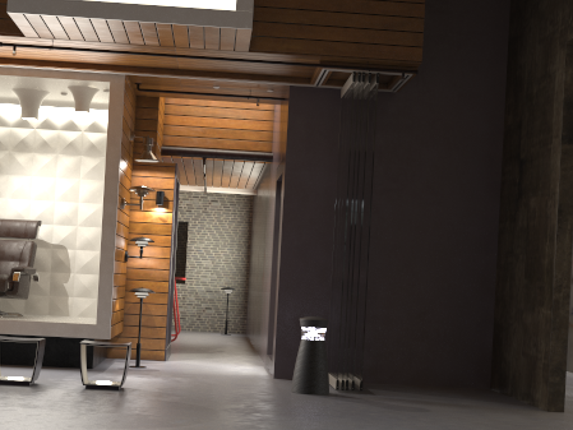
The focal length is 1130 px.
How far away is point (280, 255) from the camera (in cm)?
1167

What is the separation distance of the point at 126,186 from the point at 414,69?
368cm

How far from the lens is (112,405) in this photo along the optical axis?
8.45 meters

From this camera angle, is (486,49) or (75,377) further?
(486,49)

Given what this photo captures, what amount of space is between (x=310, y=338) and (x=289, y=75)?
280 cm

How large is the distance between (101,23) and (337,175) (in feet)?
10.2

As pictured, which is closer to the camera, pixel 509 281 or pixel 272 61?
pixel 272 61

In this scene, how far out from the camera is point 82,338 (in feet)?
37.8

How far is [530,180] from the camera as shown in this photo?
10.7 meters

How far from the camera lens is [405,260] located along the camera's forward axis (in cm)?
1173

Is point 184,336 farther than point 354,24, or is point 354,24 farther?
point 184,336

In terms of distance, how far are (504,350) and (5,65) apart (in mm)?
5722

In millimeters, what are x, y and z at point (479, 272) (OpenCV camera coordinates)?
(2008, 601, 11776)

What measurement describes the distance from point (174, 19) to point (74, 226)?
4.36m

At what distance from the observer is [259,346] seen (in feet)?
49.3

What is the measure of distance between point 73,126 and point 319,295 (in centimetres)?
366

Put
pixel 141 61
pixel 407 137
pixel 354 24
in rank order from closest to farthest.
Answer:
1. pixel 354 24
2. pixel 141 61
3. pixel 407 137

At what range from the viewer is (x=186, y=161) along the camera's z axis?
15.0 meters

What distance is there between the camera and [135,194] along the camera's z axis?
13.2 meters

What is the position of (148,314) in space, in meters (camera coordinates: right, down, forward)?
(-1.60, 1.16, 13.09)

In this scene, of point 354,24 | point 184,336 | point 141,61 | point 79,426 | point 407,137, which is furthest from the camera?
point 184,336

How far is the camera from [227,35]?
9.67m

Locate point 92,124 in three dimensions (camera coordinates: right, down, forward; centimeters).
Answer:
(-224, -104, 1310)
